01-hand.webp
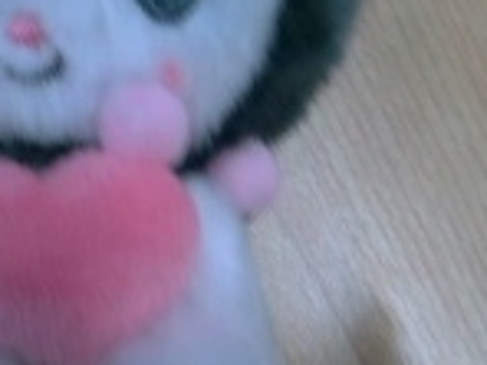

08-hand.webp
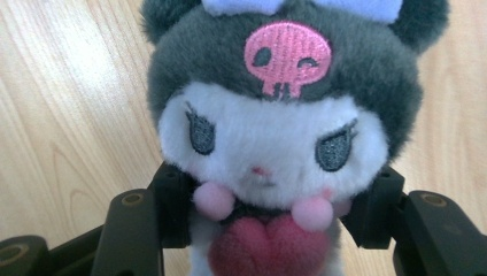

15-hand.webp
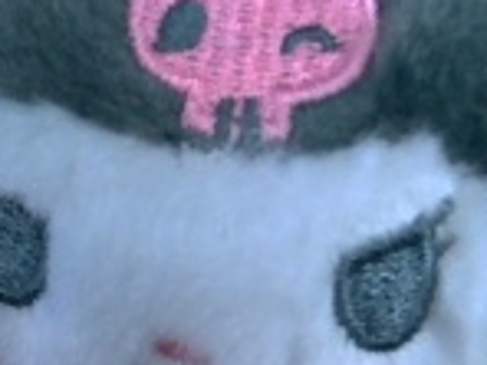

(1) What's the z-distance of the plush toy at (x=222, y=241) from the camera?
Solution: 2.4 inches
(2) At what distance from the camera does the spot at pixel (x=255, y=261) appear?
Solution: 2.4 inches
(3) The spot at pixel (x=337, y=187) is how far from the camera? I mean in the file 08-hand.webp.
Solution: 2.6 inches
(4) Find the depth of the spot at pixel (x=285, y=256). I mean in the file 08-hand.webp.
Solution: 2.5 inches
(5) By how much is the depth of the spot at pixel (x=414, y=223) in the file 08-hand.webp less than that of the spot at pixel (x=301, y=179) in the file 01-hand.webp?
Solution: 2.7 inches
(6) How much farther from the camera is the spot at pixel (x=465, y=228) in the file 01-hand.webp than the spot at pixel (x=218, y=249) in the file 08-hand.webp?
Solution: 2.6 inches
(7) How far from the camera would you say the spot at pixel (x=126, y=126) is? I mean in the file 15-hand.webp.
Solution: 2.4 inches
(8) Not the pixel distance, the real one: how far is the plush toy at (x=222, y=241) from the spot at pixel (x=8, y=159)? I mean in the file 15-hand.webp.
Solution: 0.8 inches
